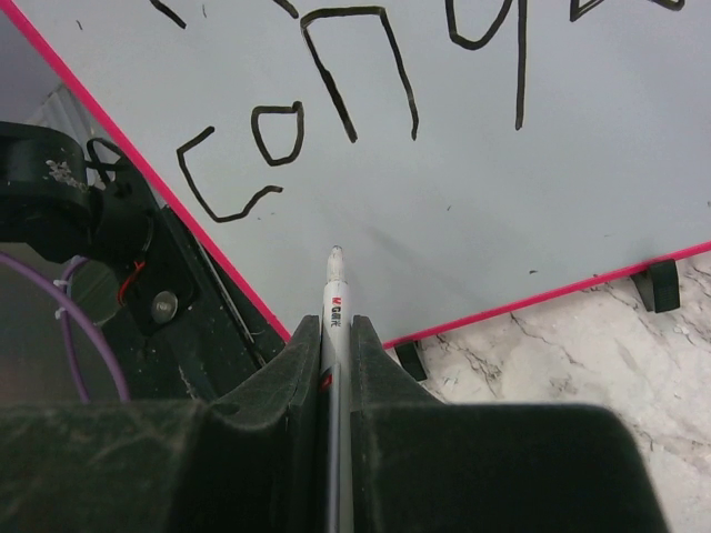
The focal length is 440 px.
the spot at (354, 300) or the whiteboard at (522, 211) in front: The whiteboard at (522, 211)
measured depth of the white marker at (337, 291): 0.157 m
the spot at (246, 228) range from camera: 0.236 m
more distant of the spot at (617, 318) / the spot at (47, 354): The spot at (47, 354)
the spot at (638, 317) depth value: 0.262 m
